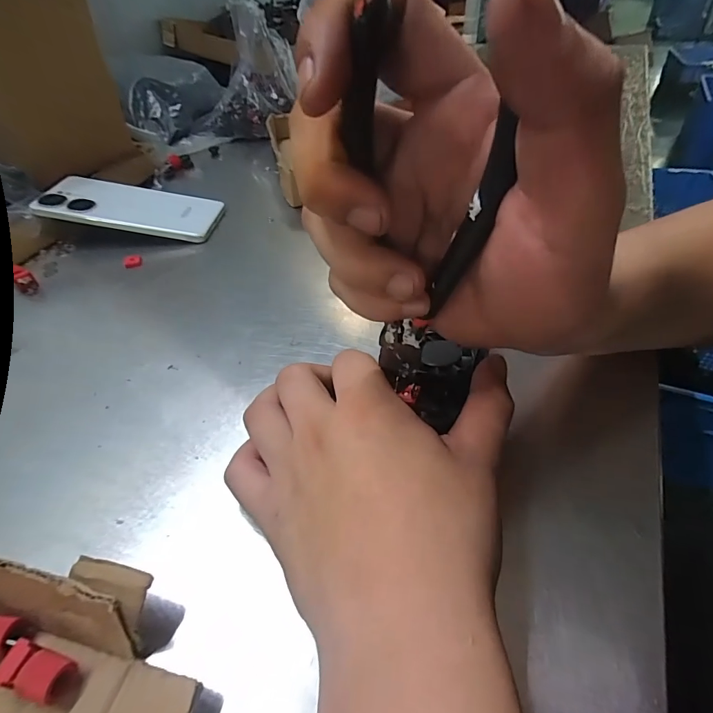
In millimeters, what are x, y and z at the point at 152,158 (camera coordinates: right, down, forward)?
(-254, -246, 522)

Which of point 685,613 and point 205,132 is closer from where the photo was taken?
point 685,613

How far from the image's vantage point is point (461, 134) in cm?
12.6

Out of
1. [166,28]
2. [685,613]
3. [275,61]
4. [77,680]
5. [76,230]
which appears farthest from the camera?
[166,28]

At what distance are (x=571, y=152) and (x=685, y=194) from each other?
6.809ft

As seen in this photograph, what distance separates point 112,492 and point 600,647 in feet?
1.282

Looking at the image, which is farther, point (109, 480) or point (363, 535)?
point (109, 480)

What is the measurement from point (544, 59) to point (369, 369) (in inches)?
5.28

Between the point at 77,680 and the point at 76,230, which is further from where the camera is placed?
the point at 76,230

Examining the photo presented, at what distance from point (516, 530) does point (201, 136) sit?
63.0 centimetres

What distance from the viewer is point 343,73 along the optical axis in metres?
0.109

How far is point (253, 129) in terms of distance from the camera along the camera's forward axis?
60.6 centimetres

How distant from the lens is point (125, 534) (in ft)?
1.232

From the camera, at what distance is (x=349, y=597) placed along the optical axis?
13.1 cm

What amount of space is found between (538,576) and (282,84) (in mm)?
656

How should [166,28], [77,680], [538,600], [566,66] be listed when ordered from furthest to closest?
[166,28]
[538,600]
[77,680]
[566,66]

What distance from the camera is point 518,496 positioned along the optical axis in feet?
0.973

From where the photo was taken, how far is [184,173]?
55.3 cm

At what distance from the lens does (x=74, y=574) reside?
0.163m

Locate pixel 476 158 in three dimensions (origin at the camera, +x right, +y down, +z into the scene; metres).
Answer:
(0.037, -0.060, 0.128)

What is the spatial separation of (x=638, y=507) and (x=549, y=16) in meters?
0.289

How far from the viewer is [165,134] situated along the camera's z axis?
1.901ft

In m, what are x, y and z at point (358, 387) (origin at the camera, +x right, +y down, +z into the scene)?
(0.001, 0.014, 0.184)
